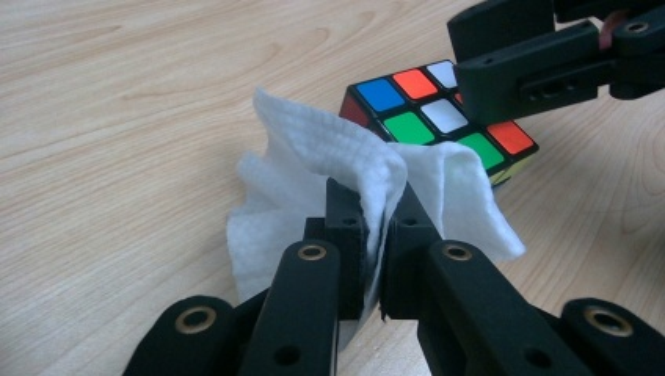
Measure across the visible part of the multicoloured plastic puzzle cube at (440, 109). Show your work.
Physical size: about 6.9 cm
Edges: (367, 80), (537, 149)
Size in the image = sqrt((537 - 367)^2 + (149 - 80)^2) = 183 px
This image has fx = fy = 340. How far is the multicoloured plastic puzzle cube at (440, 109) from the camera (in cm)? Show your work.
Depth = focal length * physical size / size in the image = 340 * 6.9 / 183 = 12.8 cm
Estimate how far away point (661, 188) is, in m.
0.22
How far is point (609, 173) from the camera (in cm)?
21.6
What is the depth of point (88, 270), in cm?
12.8
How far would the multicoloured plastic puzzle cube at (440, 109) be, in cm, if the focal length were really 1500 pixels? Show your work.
Depth = focal length * physical size / size in the image = 1500 * 6.9 / 183 = 56.6 cm
